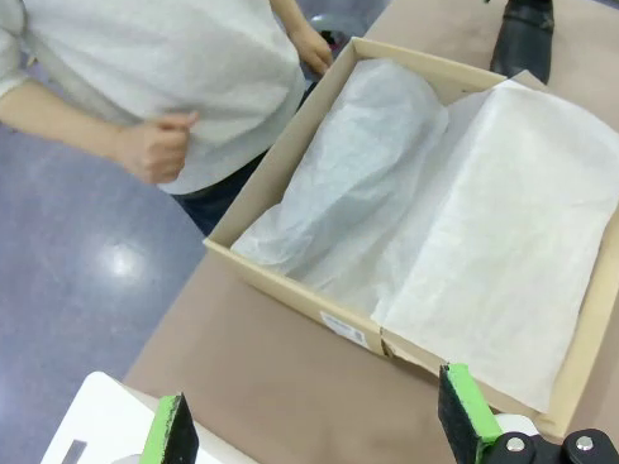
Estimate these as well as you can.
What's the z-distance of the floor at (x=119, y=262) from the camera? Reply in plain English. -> It's about 188.8 cm away.
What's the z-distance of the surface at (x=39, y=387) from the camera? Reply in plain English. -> It's about 170.5 cm away.
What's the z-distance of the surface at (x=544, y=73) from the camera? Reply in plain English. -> It's about 58.8 cm away.
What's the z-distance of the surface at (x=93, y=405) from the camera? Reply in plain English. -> It's about 41.0 cm away.
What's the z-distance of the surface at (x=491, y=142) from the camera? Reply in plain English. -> It's about 45.3 cm away.
